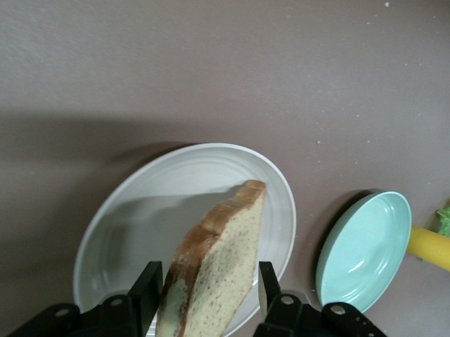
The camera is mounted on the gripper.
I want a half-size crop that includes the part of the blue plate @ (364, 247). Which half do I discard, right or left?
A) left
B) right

A)

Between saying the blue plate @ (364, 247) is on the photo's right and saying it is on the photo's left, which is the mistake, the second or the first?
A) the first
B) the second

B)

